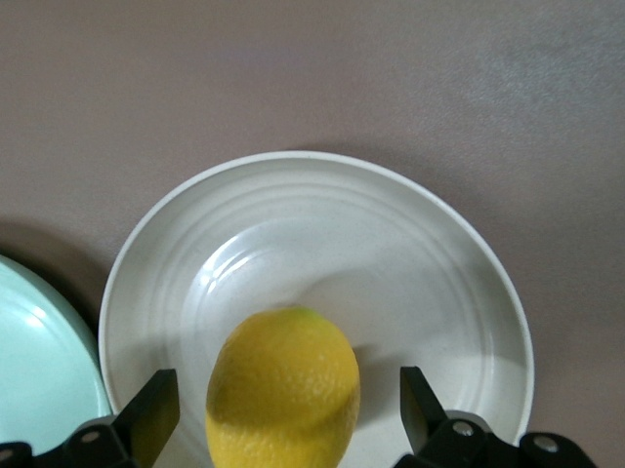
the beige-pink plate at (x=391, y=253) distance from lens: 17 centimeters
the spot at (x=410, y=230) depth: 17 centimeters
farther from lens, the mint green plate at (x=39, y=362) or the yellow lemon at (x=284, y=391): The mint green plate
